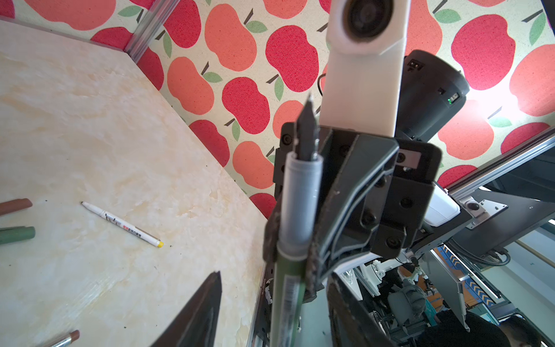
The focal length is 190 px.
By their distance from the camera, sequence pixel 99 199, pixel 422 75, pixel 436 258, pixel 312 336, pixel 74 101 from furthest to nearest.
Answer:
pixel 436 258
pixel 312 336
pixel 74 101
pixel 99 199
pixel 422 75

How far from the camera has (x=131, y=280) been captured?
11.16 inches

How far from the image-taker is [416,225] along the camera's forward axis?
0.12m

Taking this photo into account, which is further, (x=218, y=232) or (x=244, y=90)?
(x=244, y=90)

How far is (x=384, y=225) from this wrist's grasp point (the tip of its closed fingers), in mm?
75

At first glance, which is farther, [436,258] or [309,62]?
[436,258]

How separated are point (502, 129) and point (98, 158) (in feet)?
3.45

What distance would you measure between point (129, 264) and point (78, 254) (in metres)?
0.06

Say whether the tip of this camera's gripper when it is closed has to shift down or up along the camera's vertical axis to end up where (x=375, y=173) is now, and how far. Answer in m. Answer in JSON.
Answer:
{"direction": "up", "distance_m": 0.049}

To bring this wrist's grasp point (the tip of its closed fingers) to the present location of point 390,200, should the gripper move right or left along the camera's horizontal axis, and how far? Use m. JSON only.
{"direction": "right", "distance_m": 0.074}

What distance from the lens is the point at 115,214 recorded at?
1.041 feet

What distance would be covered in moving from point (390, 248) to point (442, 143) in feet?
2.33

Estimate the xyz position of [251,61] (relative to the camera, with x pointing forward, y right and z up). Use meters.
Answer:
(0.630, -0.071, 0.327)

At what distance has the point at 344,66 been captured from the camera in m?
0.11

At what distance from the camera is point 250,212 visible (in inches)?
25.56

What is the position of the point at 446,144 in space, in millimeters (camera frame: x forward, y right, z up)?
(629, 562, 76)

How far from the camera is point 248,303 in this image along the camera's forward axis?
0.43 metres

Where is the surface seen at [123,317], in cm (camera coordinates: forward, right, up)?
(25.4, -19.6, -18.1)

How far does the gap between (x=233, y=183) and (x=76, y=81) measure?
436 mm

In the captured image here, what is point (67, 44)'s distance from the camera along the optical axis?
0.44 metres

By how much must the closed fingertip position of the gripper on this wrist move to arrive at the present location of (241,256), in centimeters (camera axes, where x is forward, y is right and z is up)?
(40.2, -8.0, -15.7)

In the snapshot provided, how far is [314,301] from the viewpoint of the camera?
65.1 cm

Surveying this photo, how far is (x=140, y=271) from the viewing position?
0.30 metres

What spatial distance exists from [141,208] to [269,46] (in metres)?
0.55

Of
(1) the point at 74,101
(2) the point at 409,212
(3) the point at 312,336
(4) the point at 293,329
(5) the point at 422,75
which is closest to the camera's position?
(4) the point at 293,329

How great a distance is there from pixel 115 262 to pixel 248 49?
2.002 feet

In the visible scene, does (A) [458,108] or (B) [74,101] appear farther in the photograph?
(B) [74,101]
